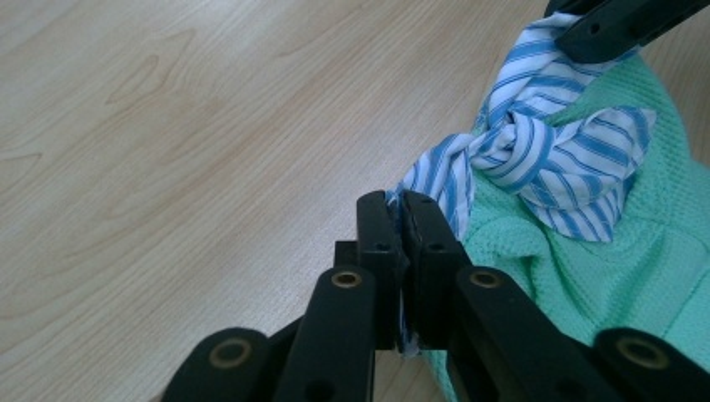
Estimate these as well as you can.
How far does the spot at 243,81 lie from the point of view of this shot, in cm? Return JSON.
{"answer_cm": 18.9}
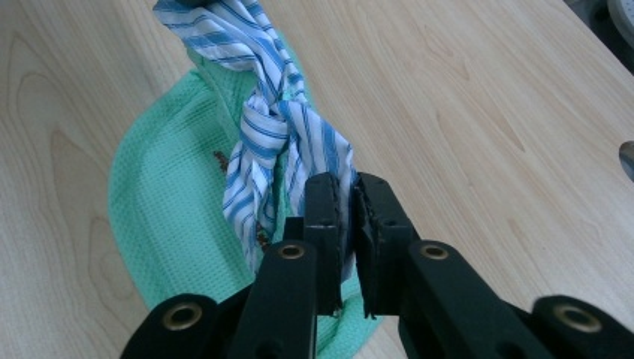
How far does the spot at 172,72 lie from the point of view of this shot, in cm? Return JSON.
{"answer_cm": 20.7}
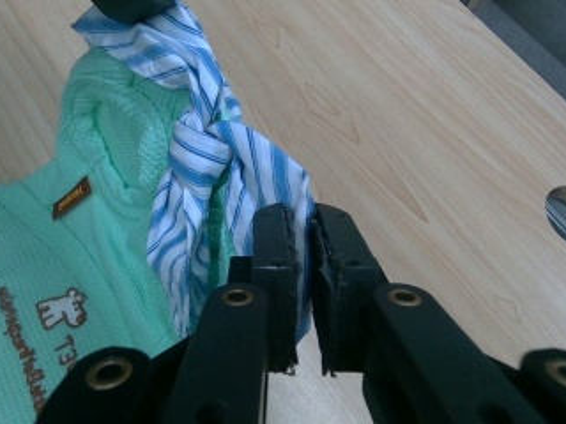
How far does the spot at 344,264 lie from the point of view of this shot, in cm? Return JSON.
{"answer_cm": 7.7}
